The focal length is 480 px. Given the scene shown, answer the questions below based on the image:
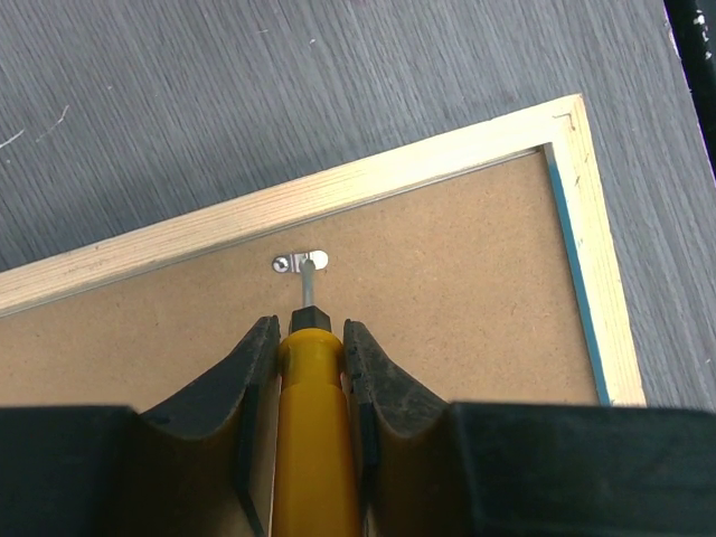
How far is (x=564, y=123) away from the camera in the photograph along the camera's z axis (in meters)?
0.186

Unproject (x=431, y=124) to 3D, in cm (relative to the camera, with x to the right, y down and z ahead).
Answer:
(3.0, -5.9, 20.1)

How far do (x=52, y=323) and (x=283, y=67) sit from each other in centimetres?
14.3

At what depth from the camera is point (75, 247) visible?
0.196 m

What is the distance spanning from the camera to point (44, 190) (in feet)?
0.627

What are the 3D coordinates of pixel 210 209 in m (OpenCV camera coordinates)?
(-0.056, -0.022, 0.180)

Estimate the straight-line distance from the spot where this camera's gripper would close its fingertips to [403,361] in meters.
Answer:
0.070

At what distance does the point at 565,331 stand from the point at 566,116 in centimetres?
8.7

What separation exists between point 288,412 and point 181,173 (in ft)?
0.424

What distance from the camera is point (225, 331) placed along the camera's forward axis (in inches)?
7.78

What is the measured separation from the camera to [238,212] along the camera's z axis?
0.594 ft

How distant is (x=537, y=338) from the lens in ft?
0.686

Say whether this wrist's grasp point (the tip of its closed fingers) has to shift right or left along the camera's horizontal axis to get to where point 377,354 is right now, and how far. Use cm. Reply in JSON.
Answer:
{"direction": "right", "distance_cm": 2.0}

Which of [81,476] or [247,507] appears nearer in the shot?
[81,476]

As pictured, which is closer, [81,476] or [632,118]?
[81,476]

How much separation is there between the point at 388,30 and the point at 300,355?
0.458 ft

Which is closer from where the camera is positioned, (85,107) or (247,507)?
(247,507)

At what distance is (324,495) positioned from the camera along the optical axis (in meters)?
0.086

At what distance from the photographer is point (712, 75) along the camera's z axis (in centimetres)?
20.9

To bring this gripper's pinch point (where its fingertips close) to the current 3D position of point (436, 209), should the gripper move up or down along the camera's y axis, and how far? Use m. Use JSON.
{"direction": "up", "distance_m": 0.042}

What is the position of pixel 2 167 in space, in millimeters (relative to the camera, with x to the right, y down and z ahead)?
(-148, -42, 188)

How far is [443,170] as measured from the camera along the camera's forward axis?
0.185 metres

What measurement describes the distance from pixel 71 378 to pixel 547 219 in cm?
20.9

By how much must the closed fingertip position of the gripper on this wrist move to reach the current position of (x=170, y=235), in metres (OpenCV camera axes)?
(-0.056, -0.031, 0.031)

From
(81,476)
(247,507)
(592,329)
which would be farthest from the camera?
(592,329)

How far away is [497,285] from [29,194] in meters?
0.199

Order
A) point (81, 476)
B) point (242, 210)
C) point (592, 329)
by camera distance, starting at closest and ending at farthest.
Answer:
point (81, 476)
point (242, 210)
point (592, 329)
